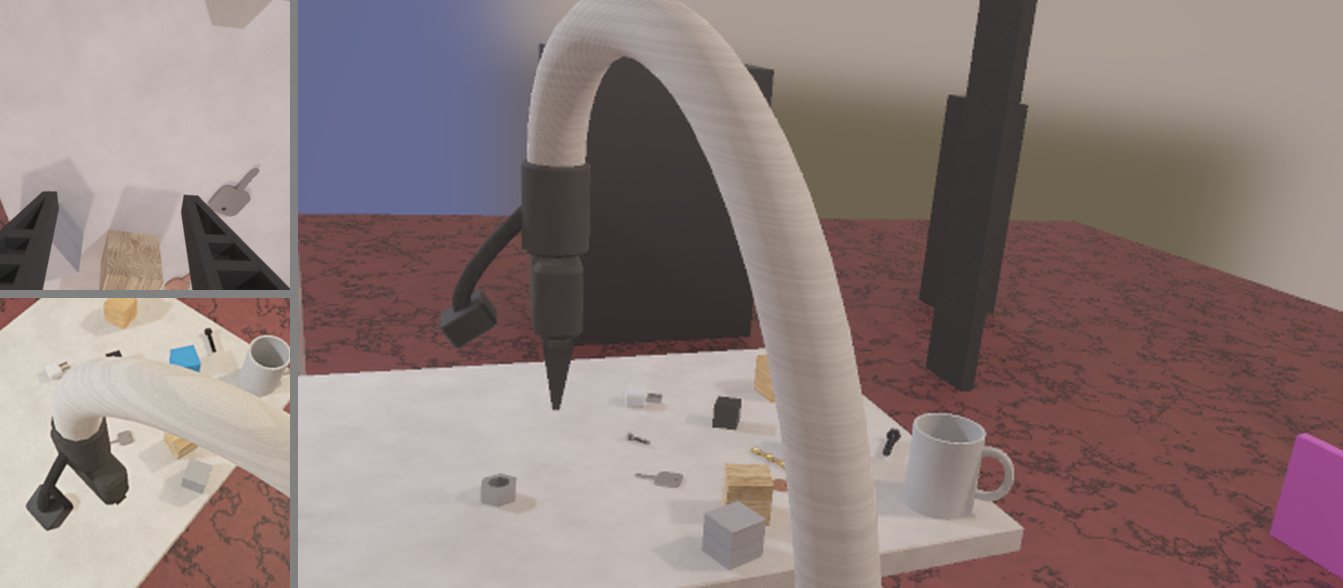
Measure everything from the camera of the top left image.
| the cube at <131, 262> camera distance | 269 mm |
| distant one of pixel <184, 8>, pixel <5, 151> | Pixel <5, 151> |
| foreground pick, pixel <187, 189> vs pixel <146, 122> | Pixel <146, 122> |
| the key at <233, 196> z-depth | 272 mm |
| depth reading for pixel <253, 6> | 195 mm |
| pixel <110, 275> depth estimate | 256 mm |
